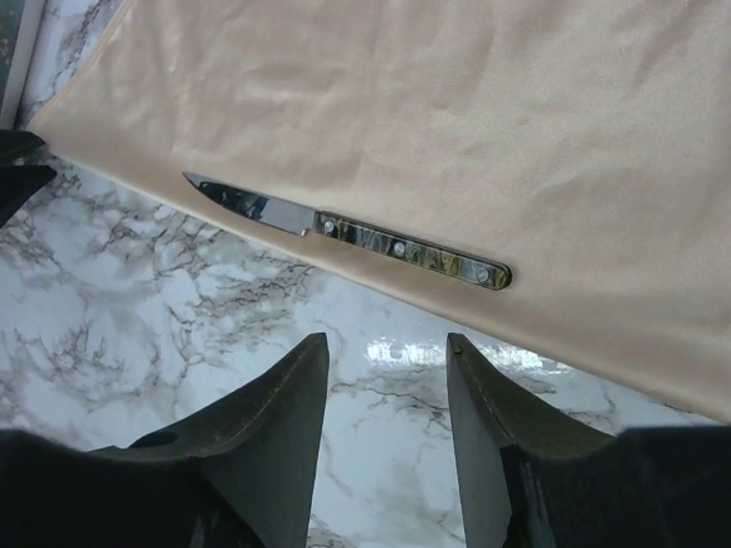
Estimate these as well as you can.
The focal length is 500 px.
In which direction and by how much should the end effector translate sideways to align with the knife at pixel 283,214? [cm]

About 6.7 cm left.

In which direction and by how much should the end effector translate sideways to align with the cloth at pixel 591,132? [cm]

About 8.4 cm right.

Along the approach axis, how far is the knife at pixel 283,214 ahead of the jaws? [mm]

Something like 142 mm.

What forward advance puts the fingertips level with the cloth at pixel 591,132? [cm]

9.8 cm from the fingertips.

